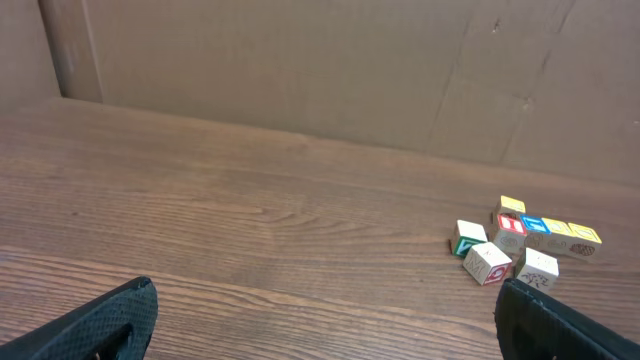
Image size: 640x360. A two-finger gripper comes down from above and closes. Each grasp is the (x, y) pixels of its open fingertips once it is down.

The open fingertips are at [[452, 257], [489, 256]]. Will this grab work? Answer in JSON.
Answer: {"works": true}

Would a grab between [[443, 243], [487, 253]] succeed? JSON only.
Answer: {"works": true}

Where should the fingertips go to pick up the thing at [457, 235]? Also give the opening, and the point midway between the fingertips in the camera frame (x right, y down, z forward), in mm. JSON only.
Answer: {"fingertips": [[446, 232], [504, 284]], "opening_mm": 85, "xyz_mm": [172, 85, 366]}

